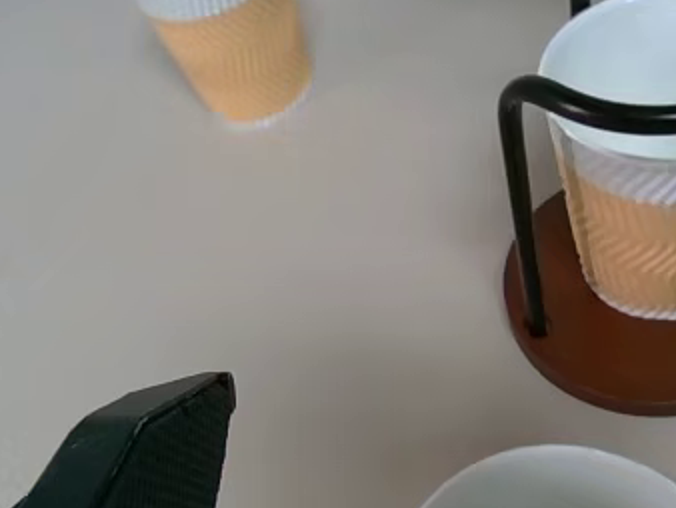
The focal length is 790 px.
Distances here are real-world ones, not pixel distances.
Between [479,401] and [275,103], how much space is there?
7.17 inches

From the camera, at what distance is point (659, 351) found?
0.842 ft

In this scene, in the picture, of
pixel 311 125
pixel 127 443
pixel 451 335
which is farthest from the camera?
pixel 311 125

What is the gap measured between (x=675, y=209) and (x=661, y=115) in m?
0.047

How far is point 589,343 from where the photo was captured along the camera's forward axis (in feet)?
0.871

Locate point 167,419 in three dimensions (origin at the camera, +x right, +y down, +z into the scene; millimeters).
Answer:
(-17, 17, 81)

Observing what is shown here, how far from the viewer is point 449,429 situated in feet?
0.884

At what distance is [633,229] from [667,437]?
0.248ft

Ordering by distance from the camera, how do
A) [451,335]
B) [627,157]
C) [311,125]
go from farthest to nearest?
1. [311,125]
2. [451,335]
3. [627,157]

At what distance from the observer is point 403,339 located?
0.972ft

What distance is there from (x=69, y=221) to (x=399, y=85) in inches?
6.57

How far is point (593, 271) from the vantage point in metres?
0.264

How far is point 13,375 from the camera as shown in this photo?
33.7 cm

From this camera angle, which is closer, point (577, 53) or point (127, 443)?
point (127, 443)

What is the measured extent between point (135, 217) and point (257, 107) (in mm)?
76

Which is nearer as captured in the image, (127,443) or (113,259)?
(127,443)

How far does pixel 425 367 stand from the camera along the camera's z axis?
286 mm

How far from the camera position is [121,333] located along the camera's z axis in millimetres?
335

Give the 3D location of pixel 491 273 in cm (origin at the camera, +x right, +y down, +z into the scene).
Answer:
(6.0, 0.8, 30.4)

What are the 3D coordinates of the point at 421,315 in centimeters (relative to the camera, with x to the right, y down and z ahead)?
(3.2, 2.4, 30.1)

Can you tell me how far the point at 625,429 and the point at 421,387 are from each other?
0.239 feet

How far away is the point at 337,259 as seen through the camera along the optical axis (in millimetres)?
329

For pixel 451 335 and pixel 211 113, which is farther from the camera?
pixel 211 113
